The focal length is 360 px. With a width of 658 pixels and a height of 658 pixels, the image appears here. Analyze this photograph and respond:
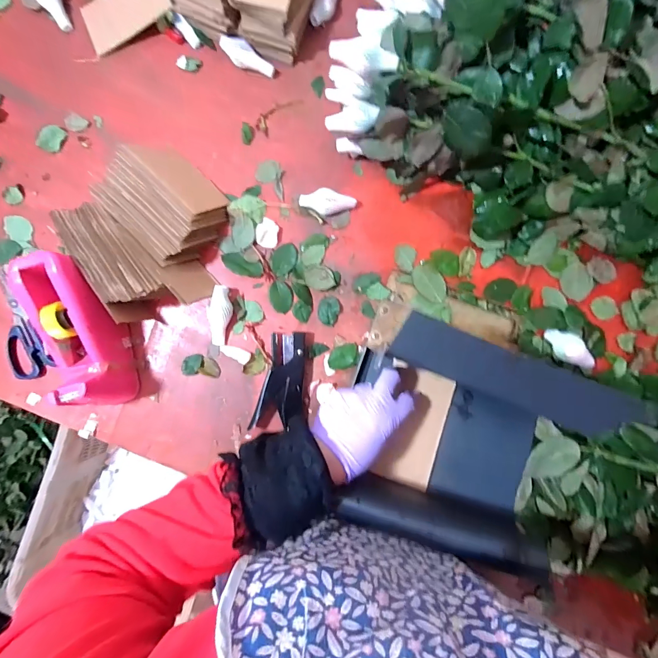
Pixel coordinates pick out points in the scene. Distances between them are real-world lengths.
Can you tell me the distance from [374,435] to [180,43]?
0.627 metres

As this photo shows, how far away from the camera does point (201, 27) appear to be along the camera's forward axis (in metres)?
0.518

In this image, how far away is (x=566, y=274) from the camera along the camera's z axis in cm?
53.1

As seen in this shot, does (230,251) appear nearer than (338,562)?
No

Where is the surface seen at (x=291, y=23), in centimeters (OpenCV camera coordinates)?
(-5.0, -41.5, 48.7)

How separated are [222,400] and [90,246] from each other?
0.266 m

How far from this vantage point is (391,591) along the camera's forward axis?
25.2cm

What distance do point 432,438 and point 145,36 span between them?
707 millimetres

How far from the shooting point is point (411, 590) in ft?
0.854

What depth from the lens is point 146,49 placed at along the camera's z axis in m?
0.541

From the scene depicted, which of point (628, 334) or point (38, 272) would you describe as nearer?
point (38, 272)

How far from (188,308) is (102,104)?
33.6cm

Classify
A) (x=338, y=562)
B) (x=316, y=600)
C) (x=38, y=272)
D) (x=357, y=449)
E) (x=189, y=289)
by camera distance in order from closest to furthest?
(x=316, y=600) → (x=338, y=562) → (x=357, y=449) → (x=38, y=272) → (x=189, y=289)

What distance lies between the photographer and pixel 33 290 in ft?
1.428

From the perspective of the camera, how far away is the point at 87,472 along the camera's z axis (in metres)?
1.089

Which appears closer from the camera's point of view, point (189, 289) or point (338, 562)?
point (338, 562)

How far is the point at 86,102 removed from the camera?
536 mm

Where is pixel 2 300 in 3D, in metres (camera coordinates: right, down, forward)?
(-0.484, -0.043, 0.532)

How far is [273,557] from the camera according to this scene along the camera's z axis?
0.859 ft

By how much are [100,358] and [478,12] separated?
592 mm

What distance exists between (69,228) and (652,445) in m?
0.780

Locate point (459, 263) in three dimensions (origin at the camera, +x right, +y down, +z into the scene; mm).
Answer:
(191, -96, 527)

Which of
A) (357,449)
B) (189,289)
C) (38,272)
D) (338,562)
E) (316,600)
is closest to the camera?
(316,600)
